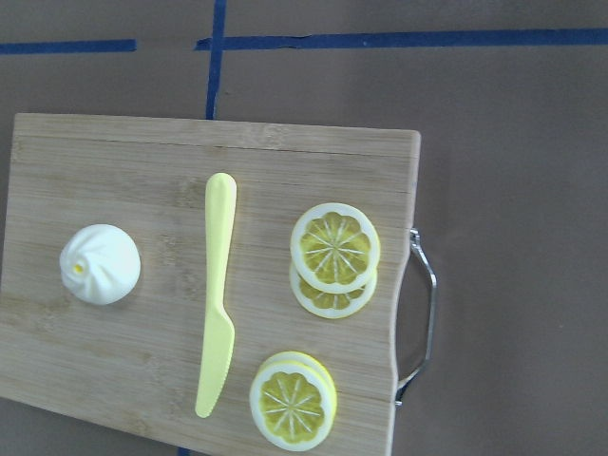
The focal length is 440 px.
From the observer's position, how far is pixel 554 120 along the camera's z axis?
0.893 feet

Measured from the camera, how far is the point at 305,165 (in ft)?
0.979

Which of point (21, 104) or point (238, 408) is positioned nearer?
point (238, 408)

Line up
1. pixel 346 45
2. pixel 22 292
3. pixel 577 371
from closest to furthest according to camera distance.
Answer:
pixel 577 371 → pixel 346 45 → pixel 22 292

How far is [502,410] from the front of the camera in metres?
0.280

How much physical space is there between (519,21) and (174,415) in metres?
0.359

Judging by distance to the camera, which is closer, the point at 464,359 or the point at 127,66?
the point at 464,359

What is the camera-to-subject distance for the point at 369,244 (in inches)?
11.05

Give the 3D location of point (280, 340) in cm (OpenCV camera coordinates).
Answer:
(-1.7, 7.8, 30.2)

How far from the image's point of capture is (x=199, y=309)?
31.8cm

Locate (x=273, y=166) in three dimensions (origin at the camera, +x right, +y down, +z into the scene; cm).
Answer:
(-2.2, -4.2, 30.5)

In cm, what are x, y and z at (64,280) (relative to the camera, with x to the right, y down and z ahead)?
(-17.2, 3.9, 31.4)

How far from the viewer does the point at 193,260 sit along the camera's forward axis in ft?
1.050

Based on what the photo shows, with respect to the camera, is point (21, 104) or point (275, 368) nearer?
point (275, 368)

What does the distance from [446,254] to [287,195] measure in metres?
0.113

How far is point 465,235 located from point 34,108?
1.208ft

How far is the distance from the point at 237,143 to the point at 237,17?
10.0cm

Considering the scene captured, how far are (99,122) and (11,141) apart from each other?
0.105m

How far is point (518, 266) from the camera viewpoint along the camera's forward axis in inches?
10.92

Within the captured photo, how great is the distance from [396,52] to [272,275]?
0.570ft

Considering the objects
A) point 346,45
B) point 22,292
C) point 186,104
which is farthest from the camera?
point 22,292

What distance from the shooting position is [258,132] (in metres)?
0.308

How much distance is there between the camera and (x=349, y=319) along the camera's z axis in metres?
0.290
